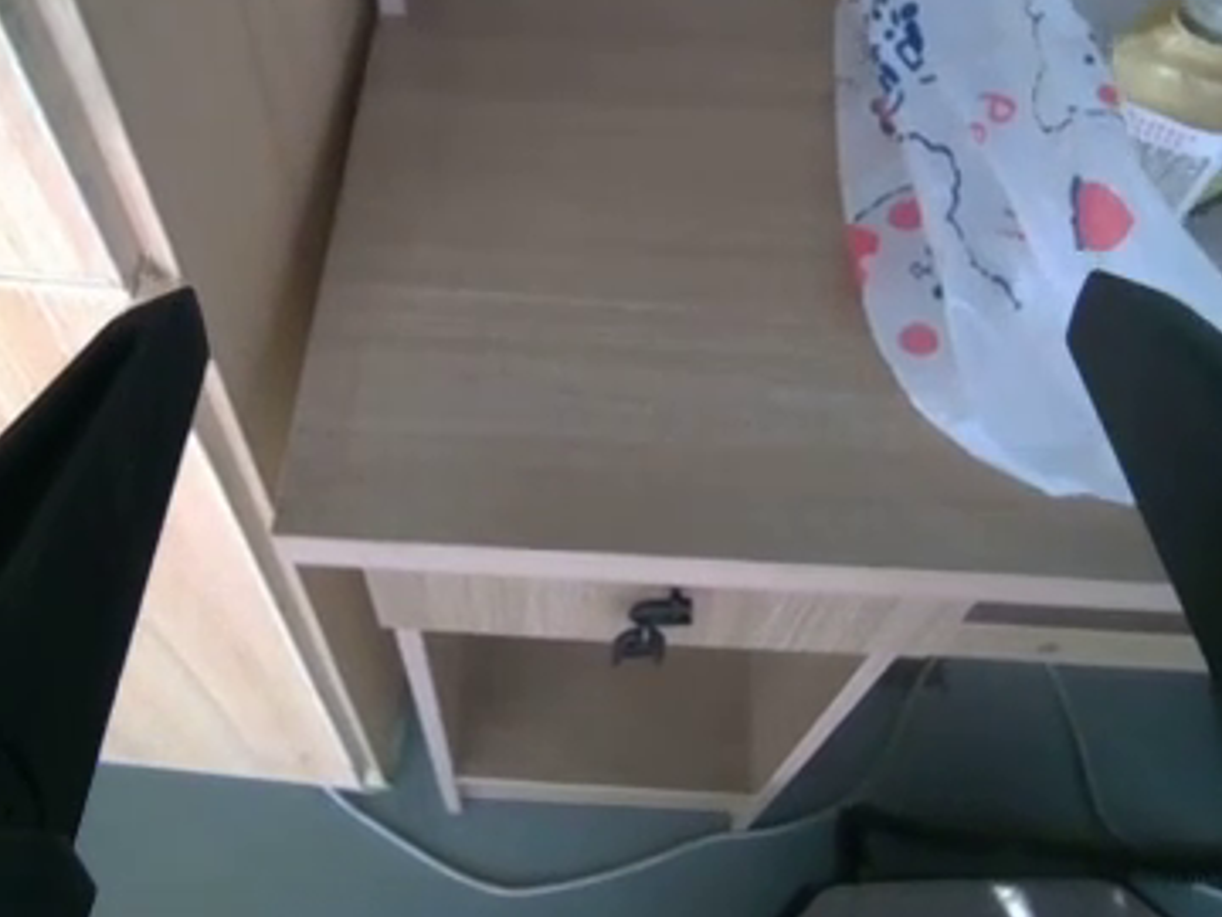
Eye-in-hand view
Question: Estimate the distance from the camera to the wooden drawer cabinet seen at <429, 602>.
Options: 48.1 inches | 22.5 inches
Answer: 22.5 inches

